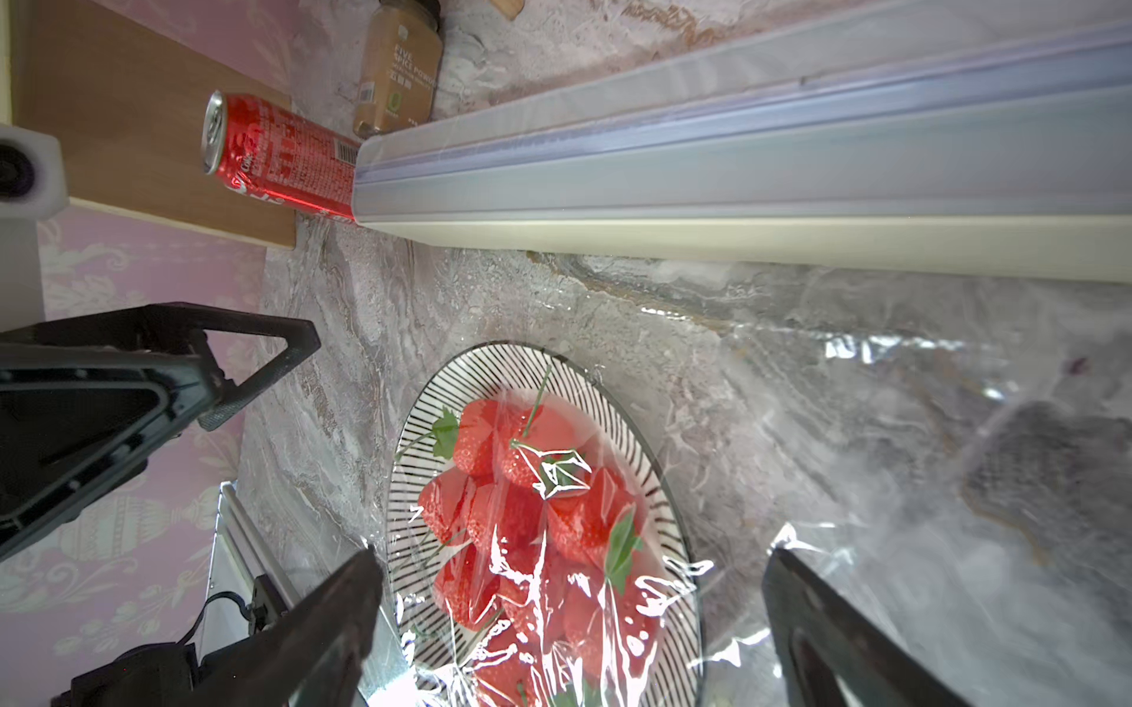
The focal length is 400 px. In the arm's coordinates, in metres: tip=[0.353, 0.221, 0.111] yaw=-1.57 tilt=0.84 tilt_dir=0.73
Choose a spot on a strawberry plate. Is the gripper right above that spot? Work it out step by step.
Strawberry plate: pixel (404, 489)
Where the gripper would land: (672, 513)
Offset right in the image ≈ -0.183 m
Offset up in the image ≈ -0.016 m (measured parallel to the ground, though from here the point appears above the landing spot)
Image right, in the arm's axes = (cos(yaw), sin(yaw)) = (cos(-1.57), sin(-1.57)) = (0.001, -1.000)
Image up, in the arm's axes = (-sin(yaw), cos(yaw)) = (1.000, 0.001)
Move = offset right × image right + offset up × image up = -0.183 × (0.001, -1.000) + (-0.016) × (1.000, 0.001) = (-0.016, 0.183) m
Target = tip + move = (0.353, 0.221) + (-0.016, 0.183) = (0.337, 0.404) m
Distance to move = √((-0.016)² + 0.183²) = 0.184 m
Lined up (within 0.02 m)? 0.184 ≥ 0.02, so no
